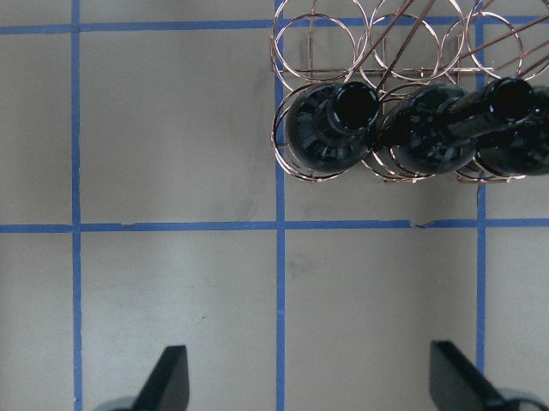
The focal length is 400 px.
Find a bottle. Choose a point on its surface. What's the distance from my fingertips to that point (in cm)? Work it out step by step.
Where the fingertips would meet: pixel (306, 351), depth ≈ 16.0 cm
Bottle: pixel (332, 117), depth ≈ 21.7 cm
Forward = object depth - fingertip depth = 21.7 - 16.0 = 5.7 cm
Right of the fingertips ≈ 1.8 cm
Down from the fingertips ≈ -10.7 cm
Distance = √(forward² + right² + down²) = √(5.7² + 1.8² + (-10.7)²) = 12.3 cm
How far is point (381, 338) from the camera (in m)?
0.472
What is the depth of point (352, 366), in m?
0.473
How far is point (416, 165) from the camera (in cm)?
31.4
